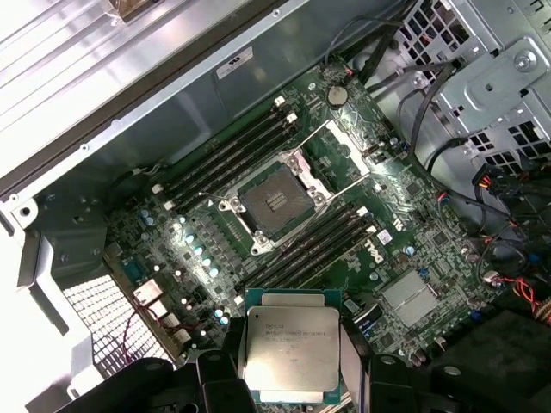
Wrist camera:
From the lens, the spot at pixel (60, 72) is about 0.37 m away.
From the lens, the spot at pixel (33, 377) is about 0.35 m away.
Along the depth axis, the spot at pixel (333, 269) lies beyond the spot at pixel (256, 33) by 0.15 m.
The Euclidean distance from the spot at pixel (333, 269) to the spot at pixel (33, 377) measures 0.33 m.
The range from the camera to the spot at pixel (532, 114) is 0.27 m.
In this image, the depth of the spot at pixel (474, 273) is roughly 0.35 m.
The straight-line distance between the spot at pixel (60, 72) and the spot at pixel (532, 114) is 0.46 m.
